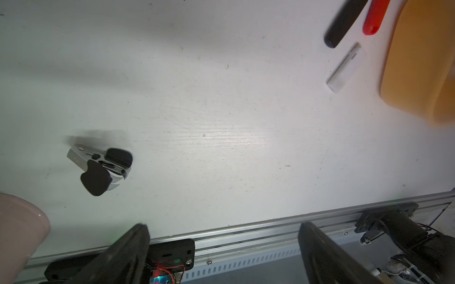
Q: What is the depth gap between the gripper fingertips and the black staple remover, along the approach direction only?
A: approx. 0.056m
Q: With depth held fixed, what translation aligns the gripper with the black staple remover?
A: left by 0.113m and up by 0.003m
